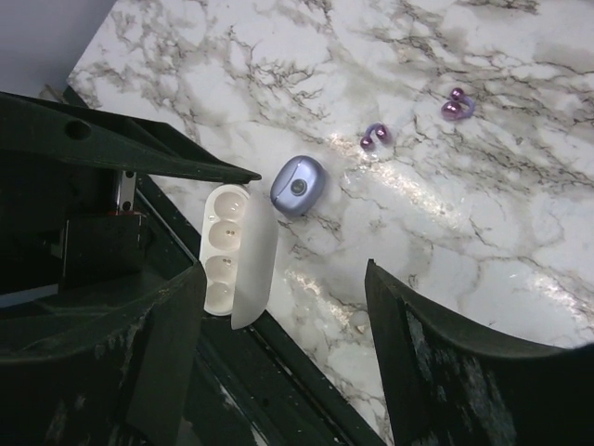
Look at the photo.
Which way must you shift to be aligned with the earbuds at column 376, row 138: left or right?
Right.
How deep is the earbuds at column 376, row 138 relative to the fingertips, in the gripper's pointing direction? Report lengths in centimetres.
About 21.8 centimetres.
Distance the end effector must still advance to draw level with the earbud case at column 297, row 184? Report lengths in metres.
About 0.182 metres.
